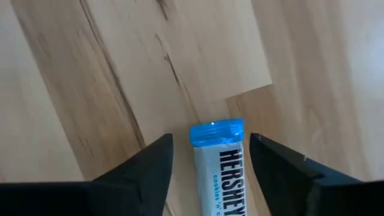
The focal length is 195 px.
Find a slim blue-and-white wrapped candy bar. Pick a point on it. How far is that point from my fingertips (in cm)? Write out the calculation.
Where the fingertips would meet: at (214, 141), depth ≈ 10.9 cm
Slim blue-and-white wrapped candy bar: at (219, 165), depth ≈ 11.4 cm
Forward = object depth - fingertip depth = 11.4 - 10.9 = 0.5 cm
Right of the fingertips ≈ 0.3 cm
Down from the fingertips ≈ 1.5 cm
Distance = √(forward² + right² + down²) = √(0.5² + 0.3² + 1.5²) = 1.6 cm
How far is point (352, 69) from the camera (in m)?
0.125
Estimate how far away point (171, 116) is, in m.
0.121
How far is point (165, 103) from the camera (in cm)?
12.0
